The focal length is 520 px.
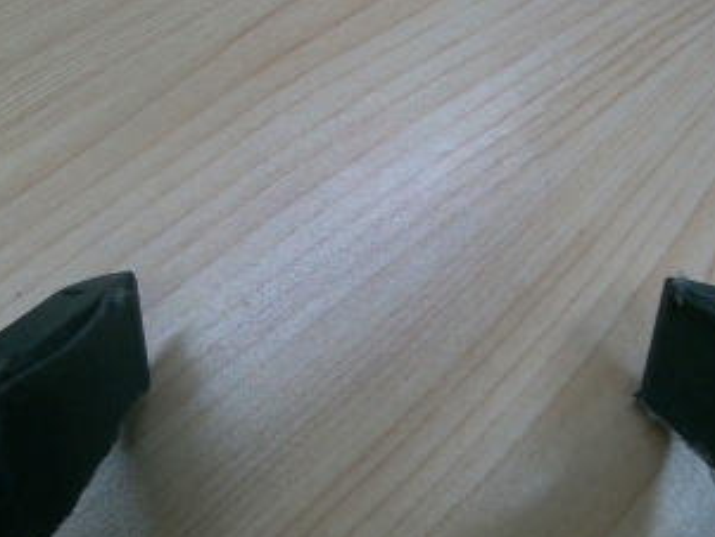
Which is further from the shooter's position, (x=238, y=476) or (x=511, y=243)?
(x=511, y=243)

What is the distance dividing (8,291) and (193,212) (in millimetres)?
43

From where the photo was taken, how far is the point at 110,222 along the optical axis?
117 millimetres

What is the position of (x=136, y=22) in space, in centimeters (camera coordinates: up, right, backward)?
(6.9, -6.2, -14.2)

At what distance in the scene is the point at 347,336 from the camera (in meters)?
0.111

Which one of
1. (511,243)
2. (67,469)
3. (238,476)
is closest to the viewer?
(67,469)

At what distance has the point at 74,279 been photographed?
4.35 inches

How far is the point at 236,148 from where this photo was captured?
12.7 cm

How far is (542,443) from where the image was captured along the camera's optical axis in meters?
0.104

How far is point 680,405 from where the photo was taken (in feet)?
0.274

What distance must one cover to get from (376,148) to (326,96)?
2.1cm

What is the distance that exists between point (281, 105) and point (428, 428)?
8.6cm

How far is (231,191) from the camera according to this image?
0.400 feet

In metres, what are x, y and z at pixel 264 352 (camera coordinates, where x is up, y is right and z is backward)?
(-0.018, -0.020, -0.108)

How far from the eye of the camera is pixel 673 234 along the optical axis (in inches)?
4.91

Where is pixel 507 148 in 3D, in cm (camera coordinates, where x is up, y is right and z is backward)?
(3.0, 3.8, -13.2)

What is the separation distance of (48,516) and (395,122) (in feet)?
0.357

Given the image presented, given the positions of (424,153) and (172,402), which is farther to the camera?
(424,153)

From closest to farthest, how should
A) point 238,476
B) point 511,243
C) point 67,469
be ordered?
point 67,469 < point 238,476 < point 511,243

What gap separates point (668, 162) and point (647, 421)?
6.7 cm

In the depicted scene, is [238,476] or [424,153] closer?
[238,476]

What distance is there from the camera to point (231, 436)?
10.1cm

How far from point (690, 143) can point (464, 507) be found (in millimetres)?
109
